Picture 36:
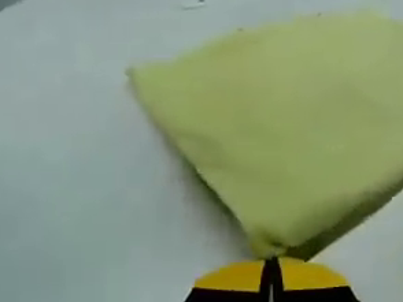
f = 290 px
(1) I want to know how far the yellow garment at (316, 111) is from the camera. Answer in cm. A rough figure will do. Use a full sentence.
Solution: The estimated depth of the yellow garment at (316, 111) from the camera is 19 cm.
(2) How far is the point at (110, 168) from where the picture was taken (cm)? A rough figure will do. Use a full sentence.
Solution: The distance between the lens and the point at (110, 168) is 19 cm.
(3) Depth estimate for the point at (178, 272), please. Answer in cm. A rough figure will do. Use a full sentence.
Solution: The point at (178, 272) lies at roughly 14 cm from the camera.
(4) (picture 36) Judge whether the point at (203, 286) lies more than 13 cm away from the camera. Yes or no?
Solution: No
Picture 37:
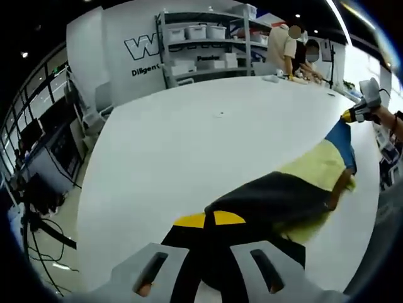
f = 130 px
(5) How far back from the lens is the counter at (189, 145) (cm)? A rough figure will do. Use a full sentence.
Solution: The z-distance from the camera to the counter at (189, 145) is 32 cm.
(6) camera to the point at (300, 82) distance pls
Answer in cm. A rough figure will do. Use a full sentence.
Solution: The distance between the lens and the point at (300, 82) is 95 cm.
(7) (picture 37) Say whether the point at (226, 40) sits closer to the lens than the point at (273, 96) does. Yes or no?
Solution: No
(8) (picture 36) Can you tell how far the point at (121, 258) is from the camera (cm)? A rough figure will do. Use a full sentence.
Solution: From the lens, the point at (121, 258) is about 14 cm away.
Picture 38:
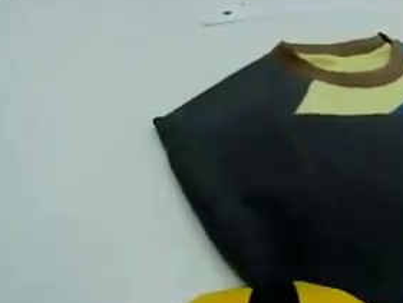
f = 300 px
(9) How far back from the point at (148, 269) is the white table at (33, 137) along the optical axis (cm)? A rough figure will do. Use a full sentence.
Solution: The offset in depth of the white table at (33, 137) relative to the point at (148, 269) is 7 cm.
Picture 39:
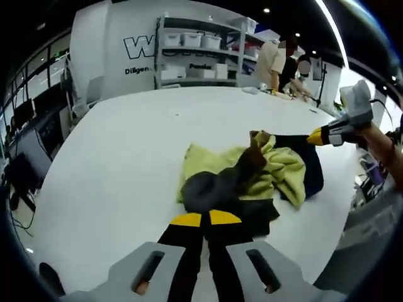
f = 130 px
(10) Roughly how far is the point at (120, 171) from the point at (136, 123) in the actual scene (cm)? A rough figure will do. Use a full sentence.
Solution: Measured in 3D, the distance from the point at (120, 171) to the point at (136, 123) is 23 cm.
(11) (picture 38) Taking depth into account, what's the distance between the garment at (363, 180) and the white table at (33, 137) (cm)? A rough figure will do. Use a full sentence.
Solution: The white table at (33, 137) lies at a distance from the garment at (363, 180) of about 23 cm.
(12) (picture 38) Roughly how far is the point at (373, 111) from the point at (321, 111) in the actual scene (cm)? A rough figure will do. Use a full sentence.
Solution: Measured point to point, the point at (373, 111) and the point at (321, 111) are 4 cm apart.
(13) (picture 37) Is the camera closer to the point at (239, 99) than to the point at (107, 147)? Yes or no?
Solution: No
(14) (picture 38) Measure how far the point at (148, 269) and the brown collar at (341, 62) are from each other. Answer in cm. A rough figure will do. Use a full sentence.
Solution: The distance of the point at (148, 269) from the brown collar at (341, 62) is about 21 cm.
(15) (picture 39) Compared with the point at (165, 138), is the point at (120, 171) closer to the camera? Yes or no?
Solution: Yes
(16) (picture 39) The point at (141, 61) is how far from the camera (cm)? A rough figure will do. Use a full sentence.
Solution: The point at (141, 61) has a depth from the camera of 183 cm.
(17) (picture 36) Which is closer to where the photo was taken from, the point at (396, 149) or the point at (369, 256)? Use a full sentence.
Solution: Checking the point at (396, 149) against the point at (369, 256), the one with less depth is the point at (369, 256).
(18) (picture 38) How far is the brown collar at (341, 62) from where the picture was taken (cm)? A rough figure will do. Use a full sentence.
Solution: The distance from the camera to the brown collar at (341, 62) is 23 cm.
